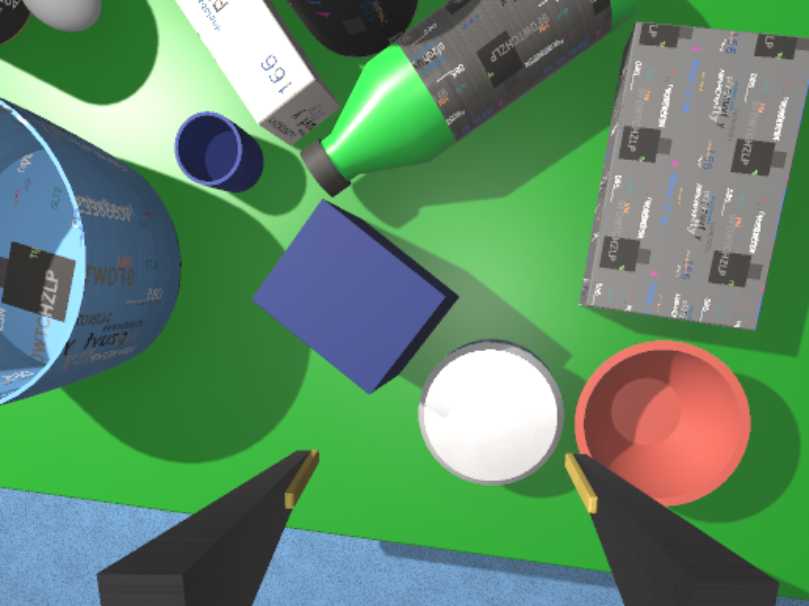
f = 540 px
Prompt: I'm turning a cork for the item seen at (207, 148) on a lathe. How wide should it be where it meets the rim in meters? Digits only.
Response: 0.038

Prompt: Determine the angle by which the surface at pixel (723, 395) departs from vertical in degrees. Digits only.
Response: 27

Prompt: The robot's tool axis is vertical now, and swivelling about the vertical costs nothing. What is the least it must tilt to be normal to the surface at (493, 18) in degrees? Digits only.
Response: 2

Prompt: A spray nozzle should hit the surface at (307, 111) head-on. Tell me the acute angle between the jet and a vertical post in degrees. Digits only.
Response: 90

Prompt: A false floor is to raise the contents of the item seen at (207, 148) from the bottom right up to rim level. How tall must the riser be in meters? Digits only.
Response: 0.027

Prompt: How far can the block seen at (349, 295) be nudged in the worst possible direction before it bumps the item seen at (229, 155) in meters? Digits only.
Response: 0.067

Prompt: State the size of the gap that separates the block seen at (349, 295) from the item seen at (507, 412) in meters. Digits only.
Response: 0.016

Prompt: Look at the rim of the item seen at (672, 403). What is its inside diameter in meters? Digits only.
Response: 0.082

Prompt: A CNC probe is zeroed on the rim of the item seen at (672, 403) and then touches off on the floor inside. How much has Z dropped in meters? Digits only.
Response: 0.034

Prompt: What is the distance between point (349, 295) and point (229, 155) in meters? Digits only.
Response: 0.147

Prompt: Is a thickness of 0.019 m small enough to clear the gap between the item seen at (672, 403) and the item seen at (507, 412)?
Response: no

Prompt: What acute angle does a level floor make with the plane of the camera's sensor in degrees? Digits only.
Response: 12

